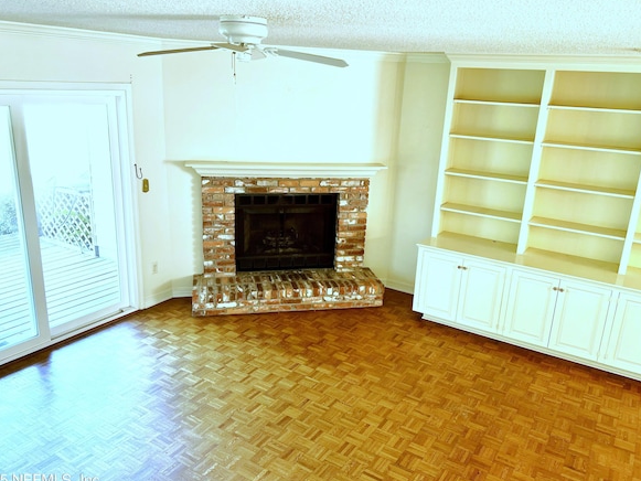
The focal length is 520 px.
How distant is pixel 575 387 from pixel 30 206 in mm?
4171

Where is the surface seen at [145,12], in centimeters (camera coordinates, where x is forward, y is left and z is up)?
(223, 75, 98)

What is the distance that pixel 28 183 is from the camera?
369 centimetres

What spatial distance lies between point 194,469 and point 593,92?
3955mm

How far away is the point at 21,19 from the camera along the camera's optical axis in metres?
2.89

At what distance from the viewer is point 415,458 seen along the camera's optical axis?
305 cm

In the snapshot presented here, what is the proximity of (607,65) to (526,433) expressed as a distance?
2625 millimetres

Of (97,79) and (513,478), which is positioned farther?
(97,79)

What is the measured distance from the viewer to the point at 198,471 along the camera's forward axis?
2850mm

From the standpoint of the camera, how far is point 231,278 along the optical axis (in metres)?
4.94

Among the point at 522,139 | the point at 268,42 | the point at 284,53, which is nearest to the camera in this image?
the point at 284,53

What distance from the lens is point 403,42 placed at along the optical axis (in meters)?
3.20

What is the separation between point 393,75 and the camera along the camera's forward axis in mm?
4859

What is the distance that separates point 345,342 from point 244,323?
914 mm

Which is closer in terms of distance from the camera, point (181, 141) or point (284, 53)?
point (284, 53)

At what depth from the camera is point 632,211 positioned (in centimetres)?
385

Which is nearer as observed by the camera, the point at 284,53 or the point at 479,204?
the point at 284,53

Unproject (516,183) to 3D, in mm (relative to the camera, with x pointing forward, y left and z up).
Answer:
(4543, -1708, 494)

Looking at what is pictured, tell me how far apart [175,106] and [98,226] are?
1233mm

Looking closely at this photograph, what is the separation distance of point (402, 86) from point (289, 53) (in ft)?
9.05

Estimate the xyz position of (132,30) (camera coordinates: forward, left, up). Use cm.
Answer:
(328, 119, 133)

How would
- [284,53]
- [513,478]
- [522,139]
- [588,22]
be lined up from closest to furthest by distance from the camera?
1. [588,22]
2. [284,53]
3. [513,478]
4. [522,139]

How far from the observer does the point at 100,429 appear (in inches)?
124
